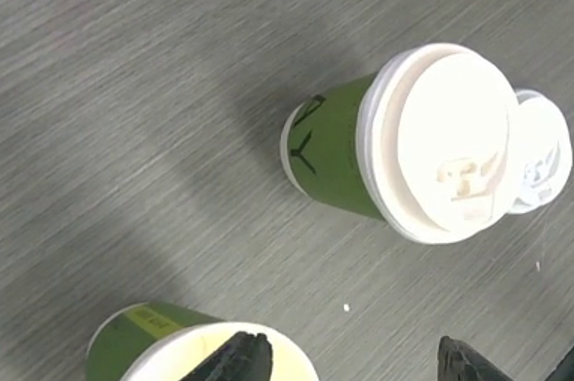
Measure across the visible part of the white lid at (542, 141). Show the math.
Real size ~ 7.7 cm
Endpoints: (538, 208), (546, 100)
Size in pixels = sqrt((546 - 538)**2 + (208 - 100)**2) = 108 px
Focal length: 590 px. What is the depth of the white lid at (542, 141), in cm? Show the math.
Depth = focal length * real size / size in pixels = 590 * 7.7 / 108 = 42.1 cm
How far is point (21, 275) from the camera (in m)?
0.274
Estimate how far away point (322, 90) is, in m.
0.348
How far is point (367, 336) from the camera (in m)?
0.395
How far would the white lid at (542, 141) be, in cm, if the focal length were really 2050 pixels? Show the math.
Depth = focal length * real size / size in pixels = 2050 * 7.7 / 108 = 146.2 cm
